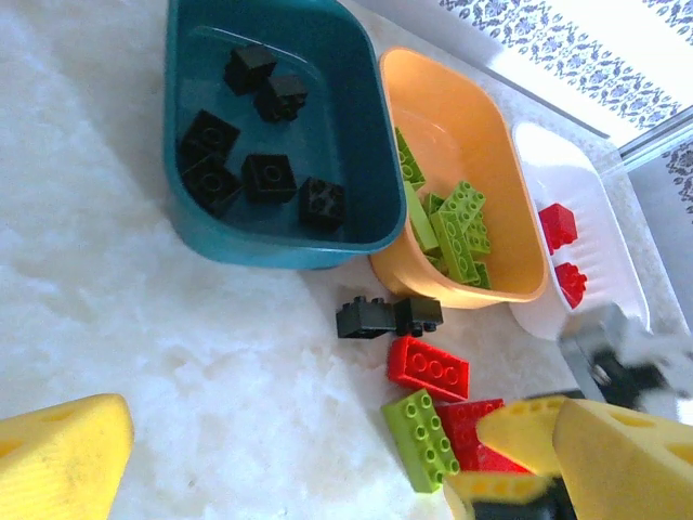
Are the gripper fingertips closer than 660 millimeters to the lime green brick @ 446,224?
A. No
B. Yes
B
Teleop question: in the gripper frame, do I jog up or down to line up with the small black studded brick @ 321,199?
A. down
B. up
A
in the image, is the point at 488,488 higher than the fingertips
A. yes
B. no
B
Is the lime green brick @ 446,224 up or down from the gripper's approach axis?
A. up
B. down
B
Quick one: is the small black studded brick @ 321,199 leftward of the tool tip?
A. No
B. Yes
B
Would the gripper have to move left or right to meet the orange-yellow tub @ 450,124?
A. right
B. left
A
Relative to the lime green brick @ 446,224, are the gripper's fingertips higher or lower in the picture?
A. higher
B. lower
B
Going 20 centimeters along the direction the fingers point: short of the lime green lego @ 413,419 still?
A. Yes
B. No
B
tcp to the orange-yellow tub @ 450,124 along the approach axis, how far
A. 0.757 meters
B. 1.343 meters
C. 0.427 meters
C
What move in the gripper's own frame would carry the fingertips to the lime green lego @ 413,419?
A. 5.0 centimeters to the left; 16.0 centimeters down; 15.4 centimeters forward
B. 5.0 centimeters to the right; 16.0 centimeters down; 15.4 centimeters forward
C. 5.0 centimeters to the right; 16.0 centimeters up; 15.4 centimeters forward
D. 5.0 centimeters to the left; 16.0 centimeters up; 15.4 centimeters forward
B
